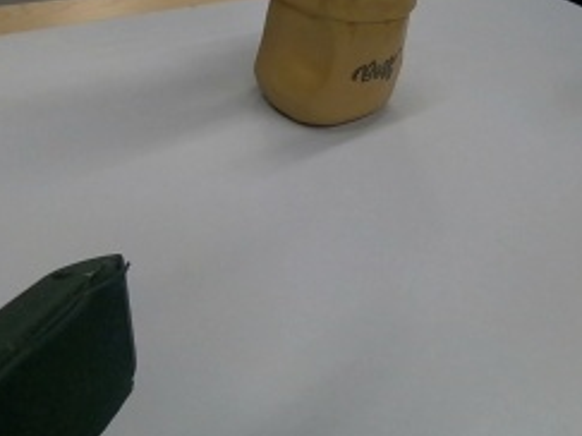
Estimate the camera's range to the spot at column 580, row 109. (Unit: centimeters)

35.8

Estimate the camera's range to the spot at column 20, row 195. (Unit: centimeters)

22.5

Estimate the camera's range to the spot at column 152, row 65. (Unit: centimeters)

32.7

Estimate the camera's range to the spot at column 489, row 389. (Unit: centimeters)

17.4

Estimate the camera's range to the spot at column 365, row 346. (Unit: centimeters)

18.3

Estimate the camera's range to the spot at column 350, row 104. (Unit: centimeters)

28.3

